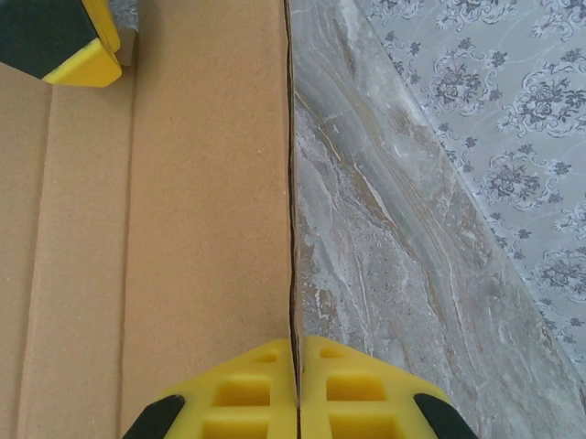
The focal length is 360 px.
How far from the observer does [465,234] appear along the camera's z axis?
0.369 m

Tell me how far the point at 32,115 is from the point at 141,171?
75 millimetres

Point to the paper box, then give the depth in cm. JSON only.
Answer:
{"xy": [201, 184], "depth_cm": 17.0}

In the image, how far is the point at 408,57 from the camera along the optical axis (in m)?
0.384

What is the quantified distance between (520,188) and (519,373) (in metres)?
0.188

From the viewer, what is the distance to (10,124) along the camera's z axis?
0.697 ft

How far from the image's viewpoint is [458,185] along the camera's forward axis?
38.0 centimetres

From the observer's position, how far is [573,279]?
1.209ft

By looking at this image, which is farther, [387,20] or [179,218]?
[387,20]

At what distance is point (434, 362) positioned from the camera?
31.9cm

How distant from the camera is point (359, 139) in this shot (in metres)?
0.337

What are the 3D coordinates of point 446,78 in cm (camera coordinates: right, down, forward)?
(15.6, -14.6, 36.5)

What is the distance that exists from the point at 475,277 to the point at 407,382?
33.9cm

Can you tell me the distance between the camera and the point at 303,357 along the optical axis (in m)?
0.078

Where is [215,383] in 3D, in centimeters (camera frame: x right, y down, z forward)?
(-1.5, 3.2, 6.8)

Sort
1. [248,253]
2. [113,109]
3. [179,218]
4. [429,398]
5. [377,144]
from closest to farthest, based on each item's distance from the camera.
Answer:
[429,398]
[248,253]
[179,218]
[113,109]
[377,144]

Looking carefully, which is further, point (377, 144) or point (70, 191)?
point (377, 144)

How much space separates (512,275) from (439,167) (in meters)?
0.144
